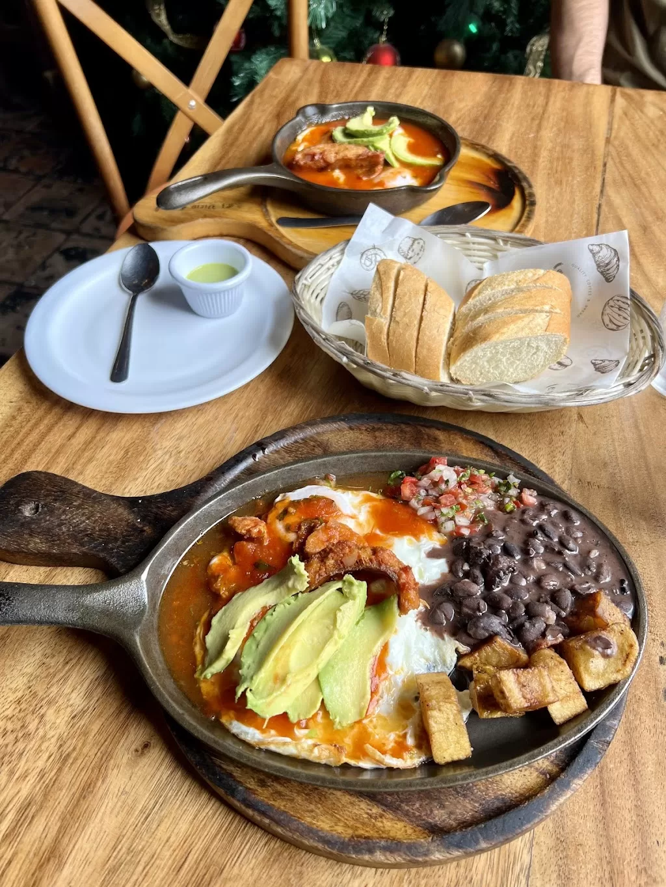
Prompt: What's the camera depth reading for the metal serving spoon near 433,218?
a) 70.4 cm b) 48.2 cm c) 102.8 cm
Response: a) 70.4 cm

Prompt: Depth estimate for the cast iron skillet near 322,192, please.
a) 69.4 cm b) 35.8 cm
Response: a) 69.4 cm

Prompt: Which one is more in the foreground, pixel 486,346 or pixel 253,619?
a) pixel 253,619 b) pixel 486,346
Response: a) pixel 253,619

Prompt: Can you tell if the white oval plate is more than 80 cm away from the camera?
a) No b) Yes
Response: a) No

